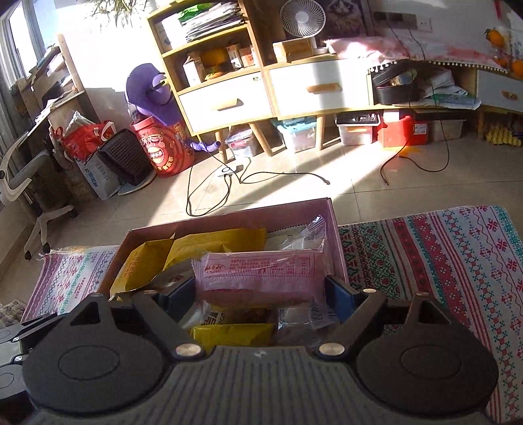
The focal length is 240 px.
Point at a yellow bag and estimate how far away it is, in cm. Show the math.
Location: (195, 245)
Opposite edges: (168, 253), (265, 234)
Apparent size = sqrt((265 - 168)^2 + (253 - 234)^2) = 99 px
Real size ≈ 10.1 cm
Depth = focal length * real size / apparent size = 240 * 10.1 / 99 = 24.5 cm
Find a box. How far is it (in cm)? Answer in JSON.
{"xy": [289, 50], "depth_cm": 71.7}
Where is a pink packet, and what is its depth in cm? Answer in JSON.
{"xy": [269, 278], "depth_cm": 13.1}
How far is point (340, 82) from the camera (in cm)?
76.3
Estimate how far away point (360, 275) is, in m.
0.210
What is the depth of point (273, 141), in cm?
109.1
